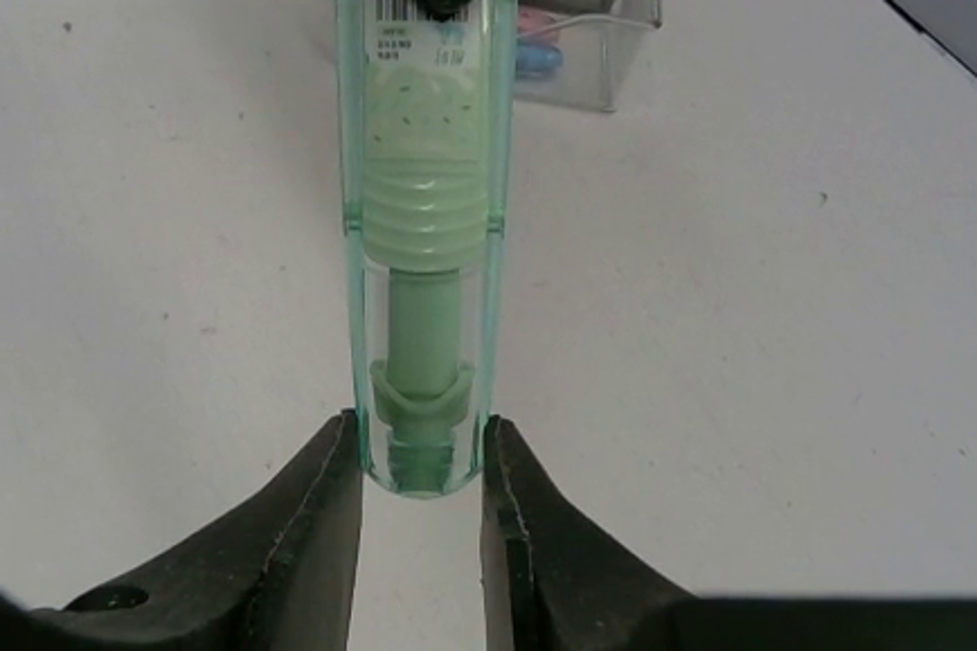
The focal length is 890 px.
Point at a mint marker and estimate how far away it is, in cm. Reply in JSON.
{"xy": [426, 86], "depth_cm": 12.6}
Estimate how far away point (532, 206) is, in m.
0.44
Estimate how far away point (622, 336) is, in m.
0.41
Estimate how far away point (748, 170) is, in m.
0.48
